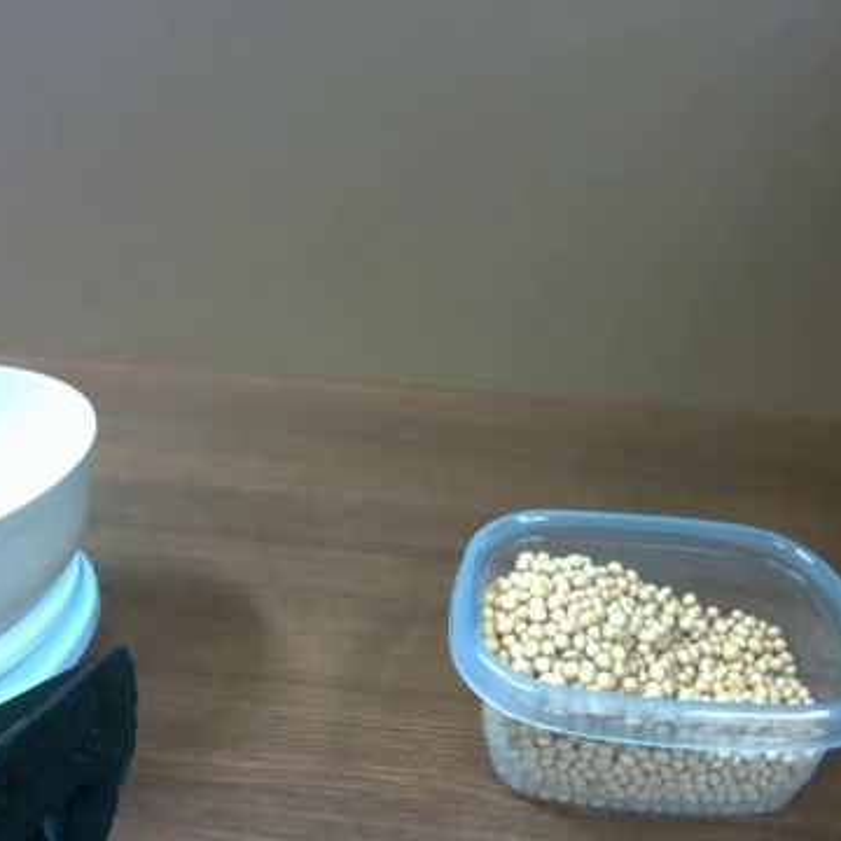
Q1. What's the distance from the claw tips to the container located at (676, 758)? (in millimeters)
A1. Around 194 millimeters to the container located at (676, 758).

